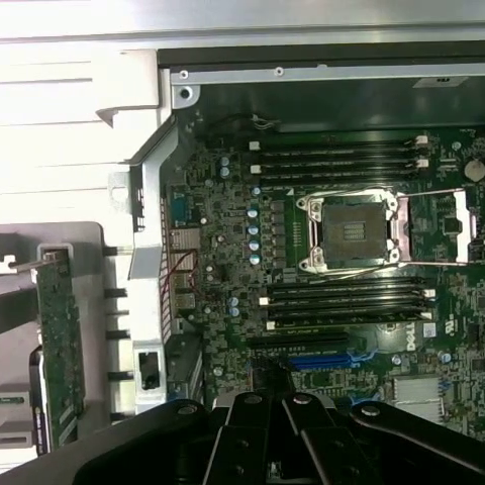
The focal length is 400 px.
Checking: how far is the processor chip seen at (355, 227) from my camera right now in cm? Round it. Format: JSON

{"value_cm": 36}

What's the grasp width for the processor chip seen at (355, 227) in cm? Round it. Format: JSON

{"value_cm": 6}

